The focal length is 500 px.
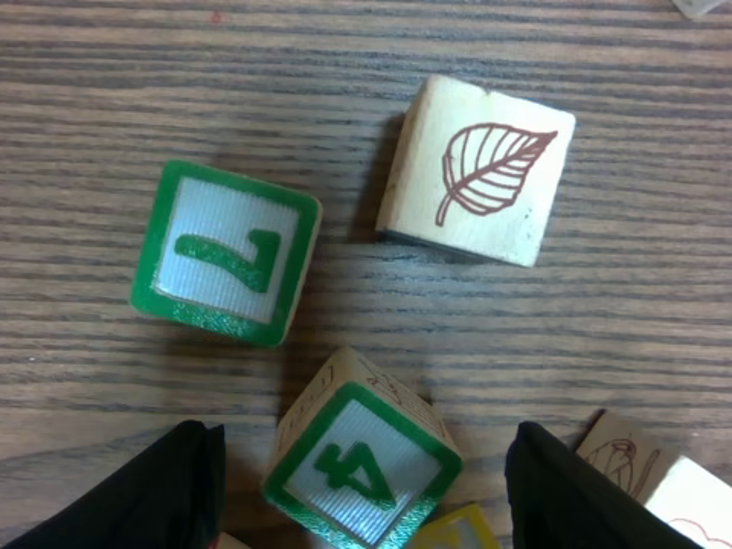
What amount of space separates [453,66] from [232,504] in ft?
0.406

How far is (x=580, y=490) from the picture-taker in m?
0.069

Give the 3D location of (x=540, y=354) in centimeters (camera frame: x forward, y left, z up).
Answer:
(12.9, -4.5, -2.1)

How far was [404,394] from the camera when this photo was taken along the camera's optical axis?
117 mm

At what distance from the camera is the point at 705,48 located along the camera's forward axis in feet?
0.416

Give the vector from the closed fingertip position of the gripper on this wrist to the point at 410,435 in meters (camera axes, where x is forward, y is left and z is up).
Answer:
(0.002, -0.013, 0.002)

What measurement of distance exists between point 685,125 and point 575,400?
7.5 cm

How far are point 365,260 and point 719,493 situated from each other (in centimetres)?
9.0

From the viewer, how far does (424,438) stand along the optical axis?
3.85 inches

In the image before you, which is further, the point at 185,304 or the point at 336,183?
the point at 336,183

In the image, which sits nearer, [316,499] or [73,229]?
[316,499]

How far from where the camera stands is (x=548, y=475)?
78 mm

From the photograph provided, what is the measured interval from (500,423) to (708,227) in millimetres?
74

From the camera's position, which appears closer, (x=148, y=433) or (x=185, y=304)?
(x=185, y=304)

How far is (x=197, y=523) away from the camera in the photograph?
88 mm

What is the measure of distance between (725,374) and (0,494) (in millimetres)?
191

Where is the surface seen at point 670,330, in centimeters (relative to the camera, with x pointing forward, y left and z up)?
(13.1, -7.9, -1.5)

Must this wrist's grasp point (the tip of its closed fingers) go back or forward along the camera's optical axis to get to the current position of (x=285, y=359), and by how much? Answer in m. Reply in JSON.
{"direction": "forward", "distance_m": 0.030}

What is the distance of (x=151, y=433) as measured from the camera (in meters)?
0.124

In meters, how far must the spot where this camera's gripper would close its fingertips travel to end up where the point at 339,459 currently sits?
0.003

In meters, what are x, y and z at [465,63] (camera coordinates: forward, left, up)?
(0.123, -0.024, 0.052)

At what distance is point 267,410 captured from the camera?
12.5cm

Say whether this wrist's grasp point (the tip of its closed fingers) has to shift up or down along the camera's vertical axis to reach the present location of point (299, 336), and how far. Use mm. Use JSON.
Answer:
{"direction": "up", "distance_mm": 18}

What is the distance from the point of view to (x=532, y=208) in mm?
95
